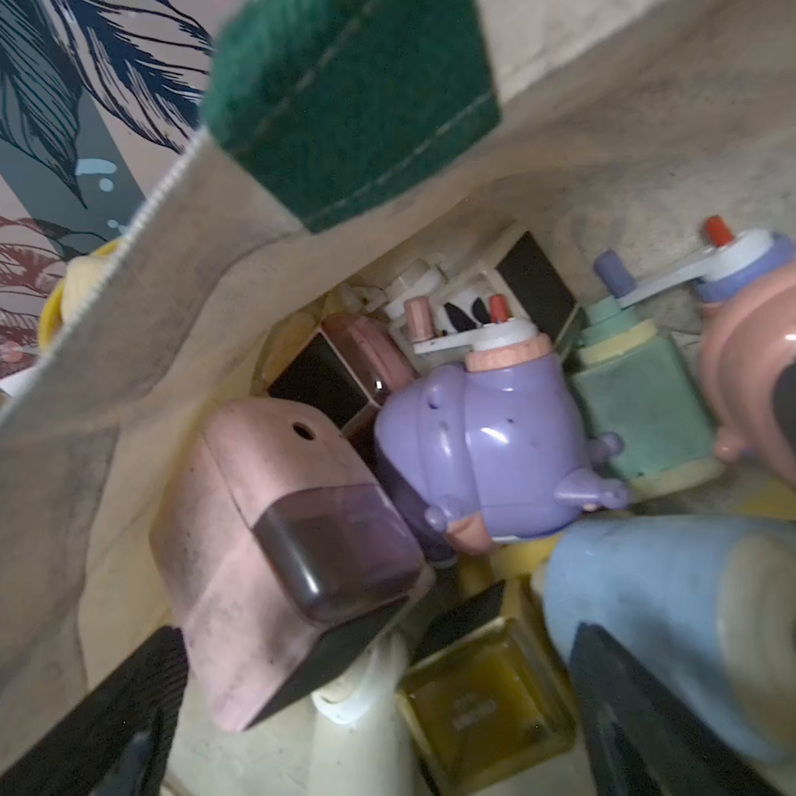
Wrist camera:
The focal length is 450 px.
1. After a quarter turn to the right, which edge would the pink pencil sharpener at pixel [257, 524] be closer to, the bottom or top?
Top.
2. If every pixel's y were replaced by height minus y, which side would the pink pencil sharpener at pixel [257, 524] land on, left or right?
Left.
